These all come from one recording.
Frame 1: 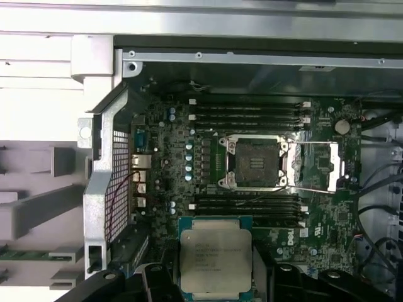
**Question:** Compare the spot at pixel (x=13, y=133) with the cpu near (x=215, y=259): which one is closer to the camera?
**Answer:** cpu near (x=215, y=259)

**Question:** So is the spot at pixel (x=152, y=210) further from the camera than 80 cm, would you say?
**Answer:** no

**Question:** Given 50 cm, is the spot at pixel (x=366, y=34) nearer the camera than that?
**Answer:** yes

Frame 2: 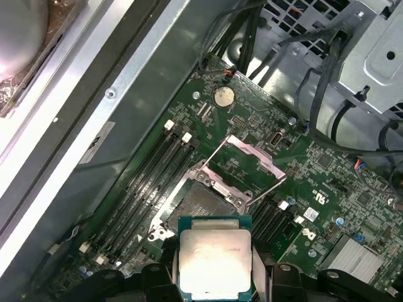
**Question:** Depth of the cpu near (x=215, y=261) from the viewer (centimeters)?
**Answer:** 14.1

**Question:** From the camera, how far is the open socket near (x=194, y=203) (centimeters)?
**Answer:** 25.6

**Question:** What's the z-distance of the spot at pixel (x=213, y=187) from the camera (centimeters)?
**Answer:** 25.1

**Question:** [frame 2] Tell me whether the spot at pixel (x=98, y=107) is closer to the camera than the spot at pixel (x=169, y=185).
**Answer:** yes

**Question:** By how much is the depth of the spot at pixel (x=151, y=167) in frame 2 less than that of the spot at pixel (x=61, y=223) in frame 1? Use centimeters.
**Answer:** 9.5

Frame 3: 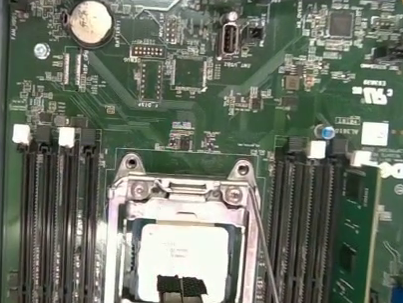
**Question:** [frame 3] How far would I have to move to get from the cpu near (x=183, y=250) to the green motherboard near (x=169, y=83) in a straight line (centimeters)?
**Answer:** 8.2

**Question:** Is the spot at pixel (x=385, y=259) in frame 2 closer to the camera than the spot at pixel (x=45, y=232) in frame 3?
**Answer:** no

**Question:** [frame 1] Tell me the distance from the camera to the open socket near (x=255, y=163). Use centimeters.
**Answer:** 33.7

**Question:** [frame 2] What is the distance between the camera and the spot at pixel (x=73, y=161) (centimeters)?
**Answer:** 10.7

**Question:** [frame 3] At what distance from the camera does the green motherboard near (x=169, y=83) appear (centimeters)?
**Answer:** 19.5

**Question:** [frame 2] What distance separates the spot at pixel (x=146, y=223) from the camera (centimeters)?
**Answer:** 26.0

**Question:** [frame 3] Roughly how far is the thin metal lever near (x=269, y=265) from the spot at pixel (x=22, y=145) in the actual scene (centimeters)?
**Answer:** 13.6

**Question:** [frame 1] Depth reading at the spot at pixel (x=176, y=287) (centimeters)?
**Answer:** 9.3

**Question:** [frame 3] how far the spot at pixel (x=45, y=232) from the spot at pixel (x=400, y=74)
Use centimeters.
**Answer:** 19.7

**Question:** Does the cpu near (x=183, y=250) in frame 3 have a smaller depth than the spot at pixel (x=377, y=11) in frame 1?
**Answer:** yes

